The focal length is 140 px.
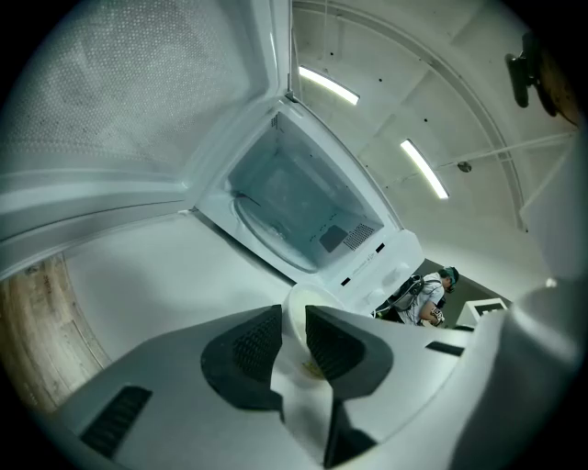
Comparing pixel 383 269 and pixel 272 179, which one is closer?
pixel 383 269

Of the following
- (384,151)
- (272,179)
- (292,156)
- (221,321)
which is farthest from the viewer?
(384,151)

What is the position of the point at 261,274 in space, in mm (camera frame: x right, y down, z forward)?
(-56, 70, 240)

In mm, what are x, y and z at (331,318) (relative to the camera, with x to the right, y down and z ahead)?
(26, 55, 82)

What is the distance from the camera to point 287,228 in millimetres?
483

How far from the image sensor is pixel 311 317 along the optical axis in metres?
0.097

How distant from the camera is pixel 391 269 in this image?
0.247m

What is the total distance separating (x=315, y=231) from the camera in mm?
499

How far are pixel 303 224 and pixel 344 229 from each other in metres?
0.173

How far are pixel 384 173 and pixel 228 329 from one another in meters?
5.059

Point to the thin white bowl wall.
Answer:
(297, 316)

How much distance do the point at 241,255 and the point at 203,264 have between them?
0.267 feet

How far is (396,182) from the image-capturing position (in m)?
3.395

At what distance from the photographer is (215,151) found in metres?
0.149

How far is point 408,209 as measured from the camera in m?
3.584

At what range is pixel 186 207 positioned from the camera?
6.78 inches

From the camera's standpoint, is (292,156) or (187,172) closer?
(187,172)

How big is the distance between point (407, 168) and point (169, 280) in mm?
4501
